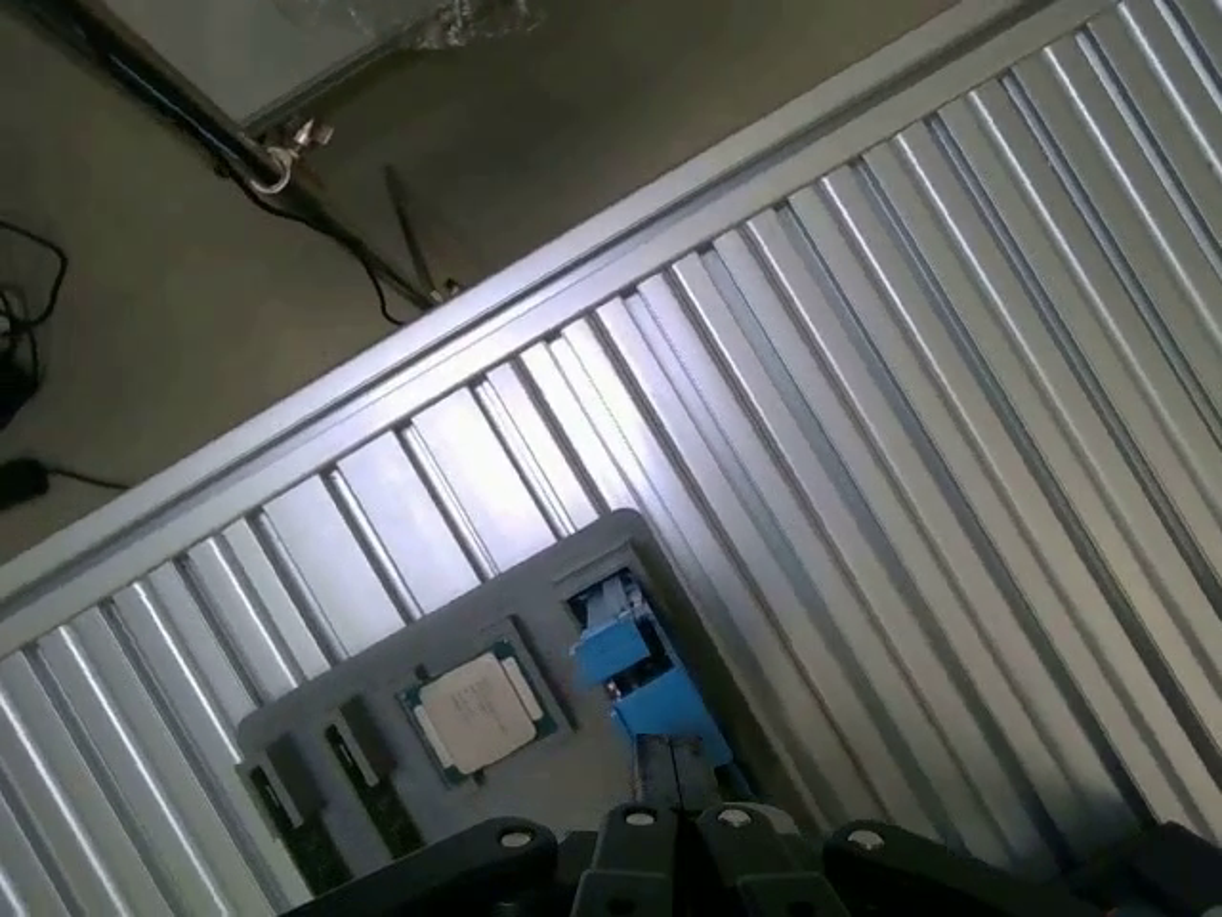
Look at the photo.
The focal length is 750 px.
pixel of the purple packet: Not in the image.
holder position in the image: [363, 711]
